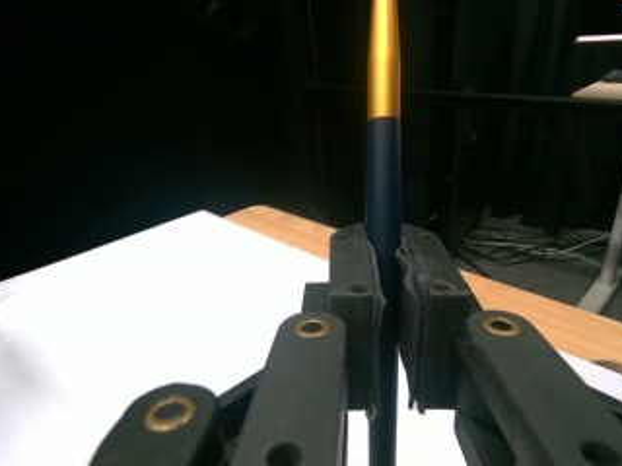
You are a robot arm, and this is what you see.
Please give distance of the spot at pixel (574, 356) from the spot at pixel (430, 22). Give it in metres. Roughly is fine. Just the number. 1.4
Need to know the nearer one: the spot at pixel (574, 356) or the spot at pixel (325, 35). spot at pixel (574, 356)
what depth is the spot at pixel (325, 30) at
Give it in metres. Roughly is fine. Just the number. 1.4
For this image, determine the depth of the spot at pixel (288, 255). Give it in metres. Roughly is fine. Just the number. 0.5
